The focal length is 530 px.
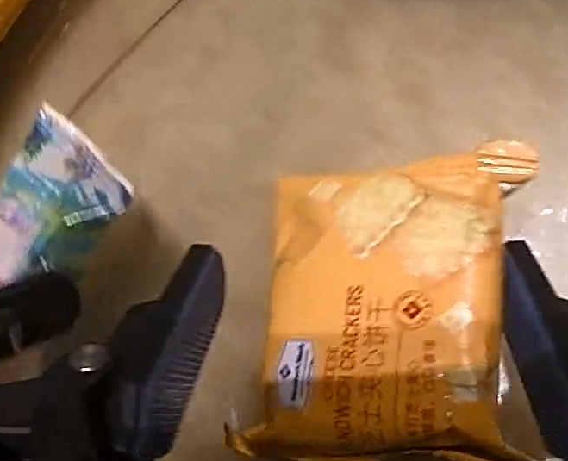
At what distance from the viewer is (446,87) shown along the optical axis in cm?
18.5

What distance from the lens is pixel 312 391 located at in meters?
0.116

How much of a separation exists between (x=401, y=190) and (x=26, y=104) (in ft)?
0.744

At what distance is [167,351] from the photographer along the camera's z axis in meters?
0.091

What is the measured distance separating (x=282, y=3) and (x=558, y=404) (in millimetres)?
208

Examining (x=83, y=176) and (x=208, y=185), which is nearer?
(x=83, y=176)

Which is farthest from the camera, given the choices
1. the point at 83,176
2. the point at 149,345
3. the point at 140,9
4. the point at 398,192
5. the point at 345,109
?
the point at 140,9

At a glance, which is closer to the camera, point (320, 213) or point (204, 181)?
point (320, 213)

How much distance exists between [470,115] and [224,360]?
4.79 inches

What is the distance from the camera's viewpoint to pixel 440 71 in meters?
0.188

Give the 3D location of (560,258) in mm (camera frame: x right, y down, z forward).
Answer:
(85, 12, 149)

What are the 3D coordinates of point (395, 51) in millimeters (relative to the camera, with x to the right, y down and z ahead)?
(44, -71, 198)

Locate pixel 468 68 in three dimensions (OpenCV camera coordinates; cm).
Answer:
(7.0, -6.0, 18.4)

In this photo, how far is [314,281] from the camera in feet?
0.410

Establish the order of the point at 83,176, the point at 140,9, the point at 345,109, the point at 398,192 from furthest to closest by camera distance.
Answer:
the point at 140,9 → the point at 345,109 → the point at 83,176 → the point at 398,192

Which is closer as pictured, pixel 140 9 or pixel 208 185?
pixel 208 185

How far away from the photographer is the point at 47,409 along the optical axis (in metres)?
0.074

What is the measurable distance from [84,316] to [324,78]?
13.7cm

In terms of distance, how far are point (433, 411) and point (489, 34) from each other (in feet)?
0.489

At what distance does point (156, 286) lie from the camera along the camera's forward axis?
0.641ft

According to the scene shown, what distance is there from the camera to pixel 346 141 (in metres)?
0.191

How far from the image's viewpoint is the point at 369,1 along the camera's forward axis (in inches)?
8.37

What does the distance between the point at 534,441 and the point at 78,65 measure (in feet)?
0.875
